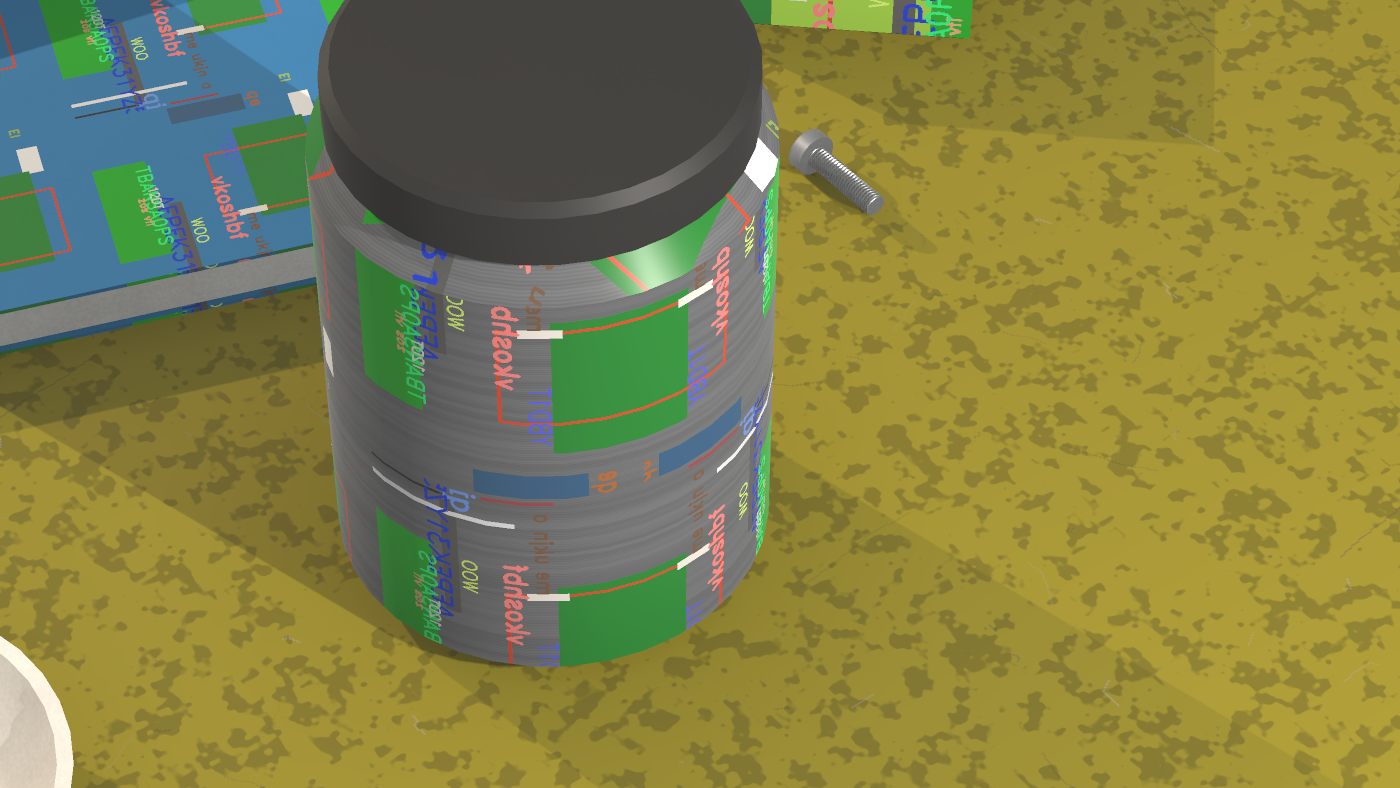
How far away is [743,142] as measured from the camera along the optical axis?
0.67 meters

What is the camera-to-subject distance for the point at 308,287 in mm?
805

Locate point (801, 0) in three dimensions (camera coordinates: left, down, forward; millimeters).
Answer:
(-22, -87, 854)

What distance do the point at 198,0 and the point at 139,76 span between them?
1.06 inches

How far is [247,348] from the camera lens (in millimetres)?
793

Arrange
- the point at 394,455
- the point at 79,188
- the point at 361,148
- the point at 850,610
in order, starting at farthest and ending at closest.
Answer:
the point at 79,188 → the point at 850,610 → the point at 394,455 → the point at 361,148

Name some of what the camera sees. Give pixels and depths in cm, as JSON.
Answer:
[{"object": "jar", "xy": [546, 314], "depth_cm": 65.9}]

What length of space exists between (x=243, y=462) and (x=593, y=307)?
0.14 meters

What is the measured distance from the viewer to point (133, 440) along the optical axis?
2.542ft

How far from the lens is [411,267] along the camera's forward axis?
26.05 inches

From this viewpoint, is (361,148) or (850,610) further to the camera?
(850,610)

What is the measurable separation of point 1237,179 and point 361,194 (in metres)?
0.24

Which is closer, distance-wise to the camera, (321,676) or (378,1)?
(378,1)

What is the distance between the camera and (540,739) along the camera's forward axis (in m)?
0.72

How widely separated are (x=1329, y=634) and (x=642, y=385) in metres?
0.15

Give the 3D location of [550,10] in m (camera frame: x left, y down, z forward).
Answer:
(0.026, -0.067, 0.680)

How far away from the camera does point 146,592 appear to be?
74.8 cm

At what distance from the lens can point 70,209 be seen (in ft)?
2.63
